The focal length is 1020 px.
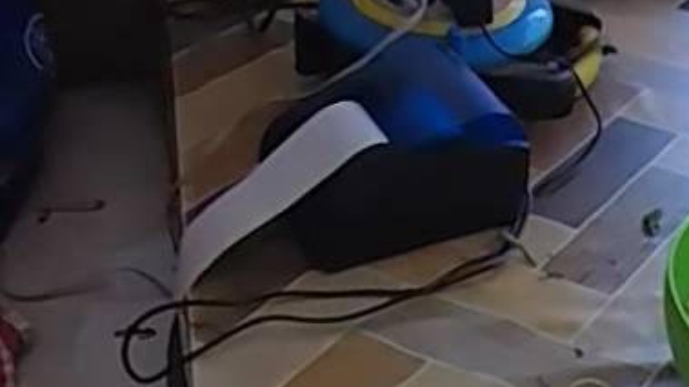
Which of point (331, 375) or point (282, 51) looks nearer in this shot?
point (331, 375)

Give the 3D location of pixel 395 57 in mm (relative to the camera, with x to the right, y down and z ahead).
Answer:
(37, -95, 726)

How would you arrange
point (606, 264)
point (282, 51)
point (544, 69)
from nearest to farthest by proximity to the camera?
point (606, 264)
point (544, 69)
point (282, 51)

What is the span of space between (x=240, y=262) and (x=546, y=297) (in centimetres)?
19.9

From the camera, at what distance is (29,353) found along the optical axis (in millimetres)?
848

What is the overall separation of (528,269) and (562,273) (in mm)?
24

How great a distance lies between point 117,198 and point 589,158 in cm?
48.2

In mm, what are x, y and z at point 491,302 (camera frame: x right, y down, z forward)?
(95, 70, 648)

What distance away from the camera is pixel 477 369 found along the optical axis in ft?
1.96

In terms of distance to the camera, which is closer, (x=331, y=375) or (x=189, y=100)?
(x=331, y=375)

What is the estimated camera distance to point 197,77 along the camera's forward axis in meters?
0.88

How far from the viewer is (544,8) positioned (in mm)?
856

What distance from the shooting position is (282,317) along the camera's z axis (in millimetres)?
629

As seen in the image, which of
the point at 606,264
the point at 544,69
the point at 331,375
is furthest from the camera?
the point at 544,69

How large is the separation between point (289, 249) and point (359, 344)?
0.08 meters

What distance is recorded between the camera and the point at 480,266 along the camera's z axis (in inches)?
26.31

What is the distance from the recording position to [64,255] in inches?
38.25

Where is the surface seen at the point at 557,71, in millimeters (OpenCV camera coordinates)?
(163, -93, 776)

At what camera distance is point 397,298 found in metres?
0.64

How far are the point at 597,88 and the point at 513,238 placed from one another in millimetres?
181

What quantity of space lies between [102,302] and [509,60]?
412 mm

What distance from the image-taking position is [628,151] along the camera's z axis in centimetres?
77.3
